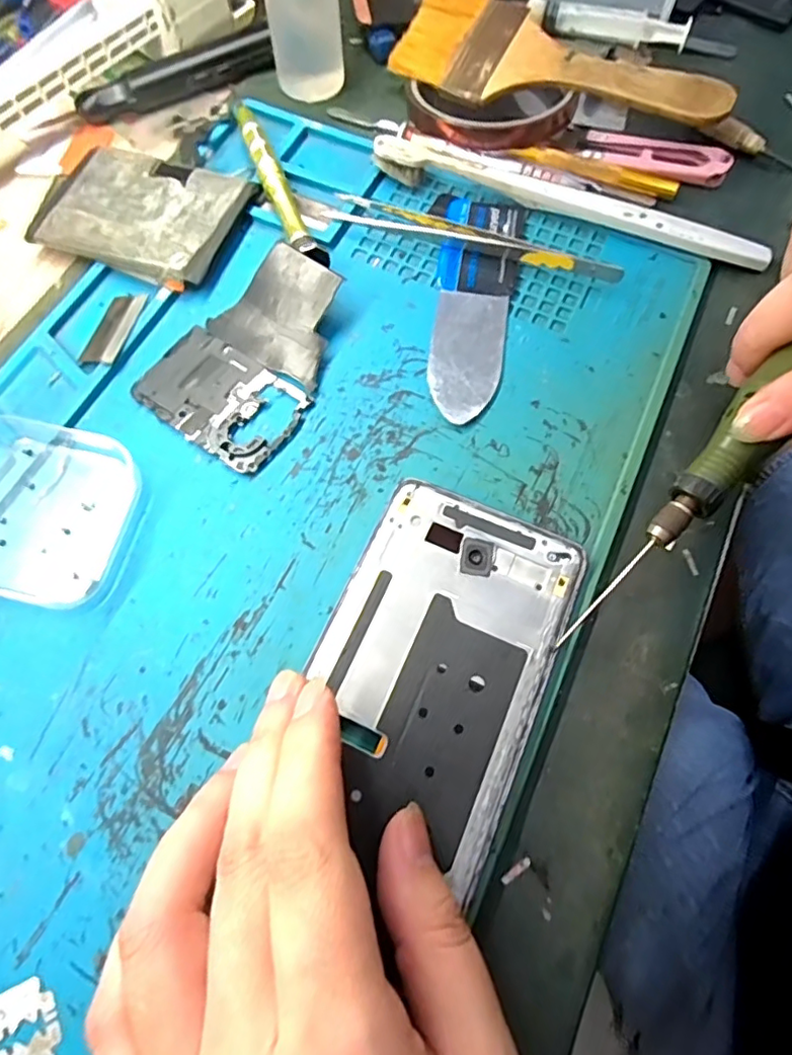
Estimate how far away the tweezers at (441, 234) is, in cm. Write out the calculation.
Opposite edges: (298, 205), (618, 268)
True span across the line of sight: about 14.5 cm
Span in the image = sqrt((618 - 298)^2 + (268 - 205)^2) = 326 px
Focal length: about 580 px
Depth = focal length * true span / span in the image = 580 * 14.5 / 326 = 25.8 cm
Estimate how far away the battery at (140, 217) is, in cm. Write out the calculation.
Opposite edges: (50, 189), (223, 244)
True span across the line of sight: about 8.3 cm
Span in the image = sqrt((223 - 50)^2 + (244 - 189)^2) = 182 px
Depth = focal length * true span / span in the image = 580 * 8.3 / 182 = 26.5 cm
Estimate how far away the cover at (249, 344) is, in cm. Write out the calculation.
Opposite edges: (341, 281), (185, 439)
True span across the line of sight: about 9.0 cm
Span in the image = sqrt((341 - 185)^2 + (439 - 281)^2) = 222 px
Depth = focal length * true span / span in the image = 580 * 9.0 / 222 = 23.5 cm
